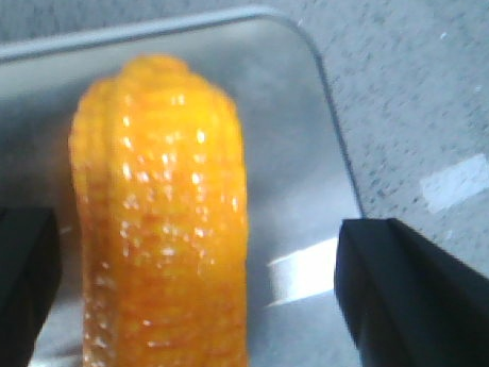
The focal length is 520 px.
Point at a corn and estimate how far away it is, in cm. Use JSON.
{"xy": [157, 155], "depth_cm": 11.5}
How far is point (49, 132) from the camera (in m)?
0.15
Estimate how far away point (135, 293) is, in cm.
11.3
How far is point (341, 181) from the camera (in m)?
0.18
